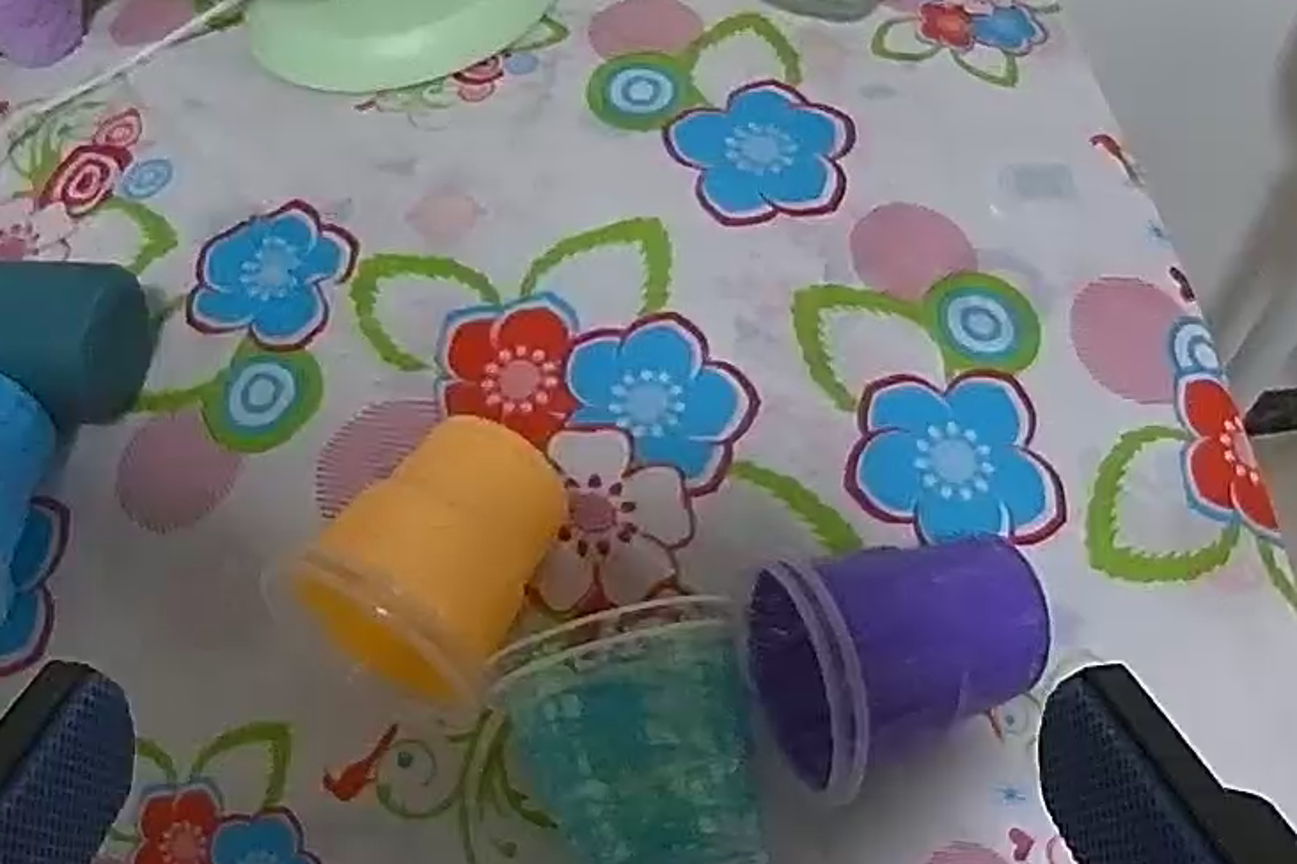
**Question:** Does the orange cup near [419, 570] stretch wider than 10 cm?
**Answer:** no

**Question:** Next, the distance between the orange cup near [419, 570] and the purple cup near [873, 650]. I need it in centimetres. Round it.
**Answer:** 13 cm

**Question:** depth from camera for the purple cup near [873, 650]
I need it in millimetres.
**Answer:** 267 mm

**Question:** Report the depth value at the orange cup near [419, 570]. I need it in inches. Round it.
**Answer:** 12 in

